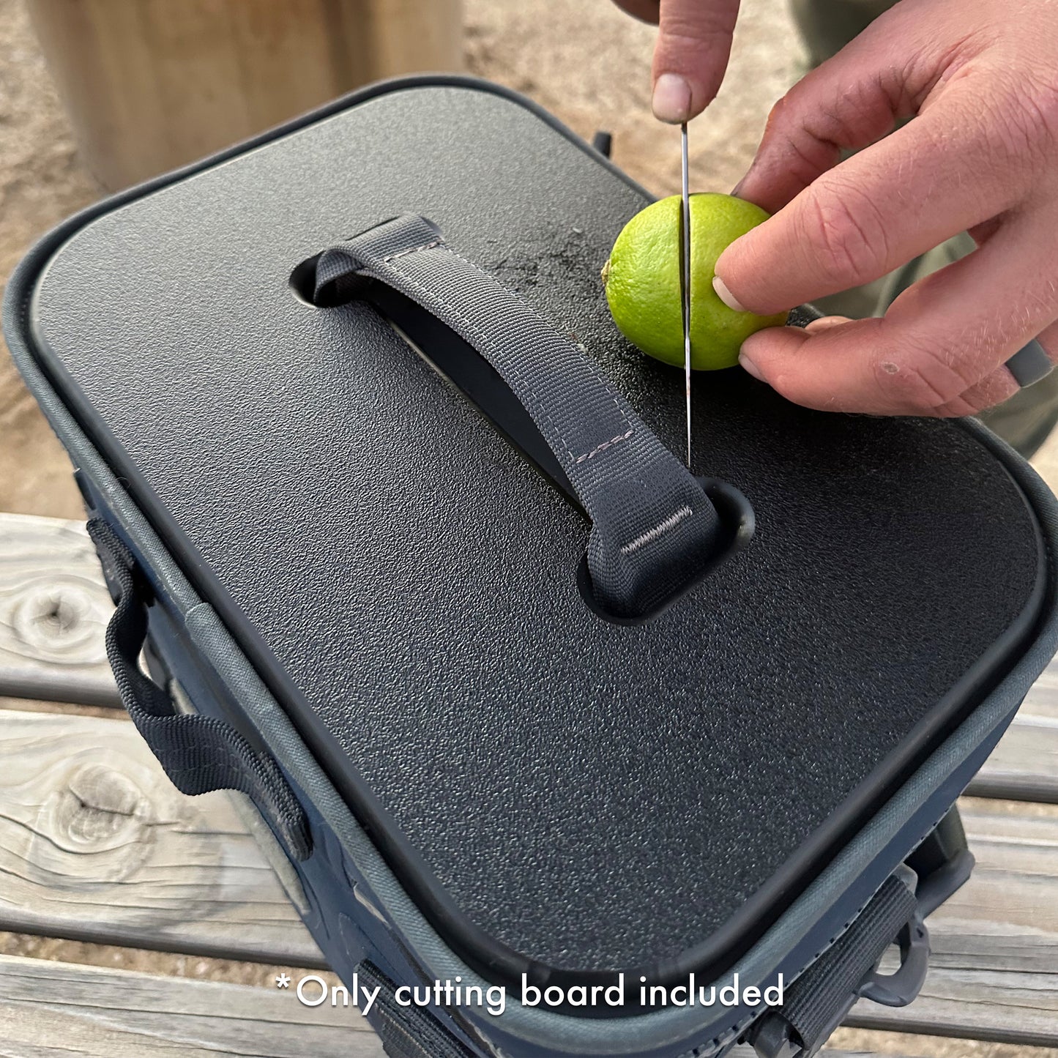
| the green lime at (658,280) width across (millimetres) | 51 |
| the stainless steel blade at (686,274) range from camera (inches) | 17 |
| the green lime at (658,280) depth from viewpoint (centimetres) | 44 |
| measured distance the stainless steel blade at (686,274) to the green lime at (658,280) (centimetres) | 1 |
